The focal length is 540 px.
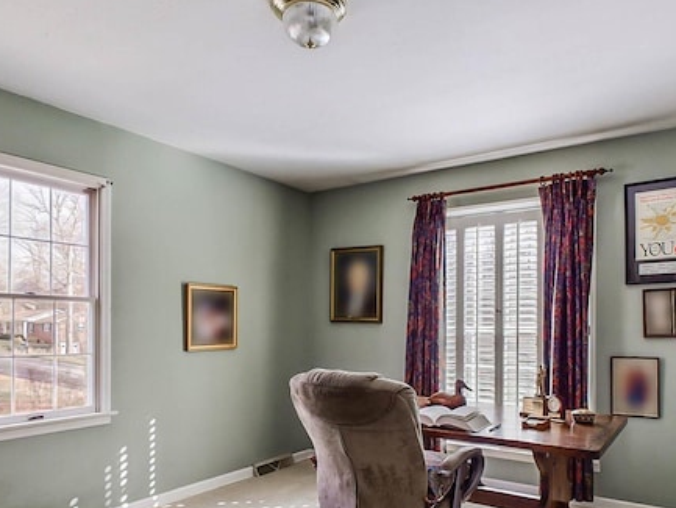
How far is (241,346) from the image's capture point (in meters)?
4.57

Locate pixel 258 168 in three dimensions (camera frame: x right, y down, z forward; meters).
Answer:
(-0.67, -0.72, 4.67)

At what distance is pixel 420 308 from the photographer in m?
4.45

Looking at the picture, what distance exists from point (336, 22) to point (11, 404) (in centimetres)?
271

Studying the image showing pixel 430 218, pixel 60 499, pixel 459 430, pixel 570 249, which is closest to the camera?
pixel 459 430

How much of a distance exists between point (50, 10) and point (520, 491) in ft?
13.4

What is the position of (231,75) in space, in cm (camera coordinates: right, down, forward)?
(-56, -94, 296)

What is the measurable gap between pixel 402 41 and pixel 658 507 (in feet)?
10.8

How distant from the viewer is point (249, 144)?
407 centimetres

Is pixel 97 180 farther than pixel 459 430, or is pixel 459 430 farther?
pixel 97 180

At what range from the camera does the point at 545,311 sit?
3894 mm

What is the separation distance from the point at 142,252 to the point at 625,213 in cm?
337

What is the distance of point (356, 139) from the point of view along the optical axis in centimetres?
396

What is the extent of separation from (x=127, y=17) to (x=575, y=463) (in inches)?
144

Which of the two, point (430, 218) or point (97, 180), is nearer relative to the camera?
point (97, 180)

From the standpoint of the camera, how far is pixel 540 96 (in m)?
3.19

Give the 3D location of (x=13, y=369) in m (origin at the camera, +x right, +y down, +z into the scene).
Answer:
(-1.87, 0.67, 3.12)

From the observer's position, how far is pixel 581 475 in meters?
3.56

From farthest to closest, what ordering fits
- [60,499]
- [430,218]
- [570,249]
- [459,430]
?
1. [430,218]
2. [570,249]
3. [60,499]
4. [459,430]

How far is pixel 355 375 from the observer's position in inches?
79.5

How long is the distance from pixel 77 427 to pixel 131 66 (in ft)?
7.07

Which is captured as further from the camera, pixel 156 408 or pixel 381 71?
pixel 156 408

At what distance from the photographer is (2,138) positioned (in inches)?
124
